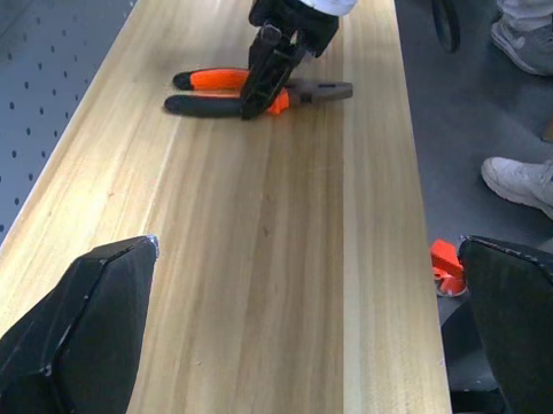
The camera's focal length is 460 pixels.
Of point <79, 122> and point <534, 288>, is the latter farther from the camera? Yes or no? No.
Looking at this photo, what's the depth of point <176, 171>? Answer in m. 0.331 meters.
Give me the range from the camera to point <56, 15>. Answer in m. 0.349 meters.
